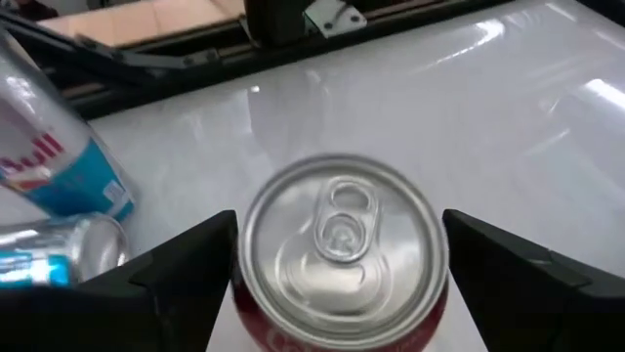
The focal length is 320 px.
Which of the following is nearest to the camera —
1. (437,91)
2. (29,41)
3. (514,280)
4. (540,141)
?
(514,280)

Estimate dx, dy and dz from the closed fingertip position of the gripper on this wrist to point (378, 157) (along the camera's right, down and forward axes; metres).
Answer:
(0.043, -0.033, 0.141)

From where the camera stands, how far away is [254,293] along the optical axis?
8.0cm

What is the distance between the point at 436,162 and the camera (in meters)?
0.247

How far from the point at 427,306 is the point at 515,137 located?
0.238 meters

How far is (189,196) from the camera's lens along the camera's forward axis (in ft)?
0.766

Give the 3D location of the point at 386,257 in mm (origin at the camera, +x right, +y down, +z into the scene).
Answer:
(20, 22, 84)

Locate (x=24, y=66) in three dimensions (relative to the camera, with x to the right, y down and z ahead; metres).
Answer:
(-0.129, -0.049, 0.142)

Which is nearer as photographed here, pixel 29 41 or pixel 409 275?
pixel 409 275

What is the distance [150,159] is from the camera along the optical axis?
25.3 cm

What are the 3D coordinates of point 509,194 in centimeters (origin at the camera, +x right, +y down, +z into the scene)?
(14.5, 1.3, 22.9)

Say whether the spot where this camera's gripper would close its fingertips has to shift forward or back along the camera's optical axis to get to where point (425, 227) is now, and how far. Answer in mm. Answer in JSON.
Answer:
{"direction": "back", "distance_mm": 21}

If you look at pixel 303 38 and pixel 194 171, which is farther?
pixel 303 38

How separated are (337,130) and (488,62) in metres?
0.180

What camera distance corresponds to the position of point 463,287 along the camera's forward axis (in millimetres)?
94

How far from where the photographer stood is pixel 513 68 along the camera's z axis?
30.8 centimetres

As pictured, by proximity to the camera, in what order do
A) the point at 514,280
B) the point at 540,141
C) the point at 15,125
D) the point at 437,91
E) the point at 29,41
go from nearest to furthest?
the point at 514,280
the point at 15,125
the point at 29,41
the point at 540,141
the point at 437,91

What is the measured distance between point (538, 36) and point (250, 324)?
1.344 ft

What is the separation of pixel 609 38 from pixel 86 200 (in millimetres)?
498

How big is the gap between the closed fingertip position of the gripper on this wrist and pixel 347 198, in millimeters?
21

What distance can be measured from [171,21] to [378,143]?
28.6 cm

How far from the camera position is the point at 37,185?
0.162 m

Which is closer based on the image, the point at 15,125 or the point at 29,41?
the point at 15,125

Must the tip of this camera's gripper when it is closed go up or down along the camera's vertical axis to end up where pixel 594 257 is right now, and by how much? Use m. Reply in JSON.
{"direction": "down", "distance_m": 0.034}

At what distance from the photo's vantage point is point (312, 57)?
32.1 centimetres

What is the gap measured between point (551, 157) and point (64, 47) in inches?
14.80

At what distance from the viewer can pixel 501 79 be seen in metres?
0.299
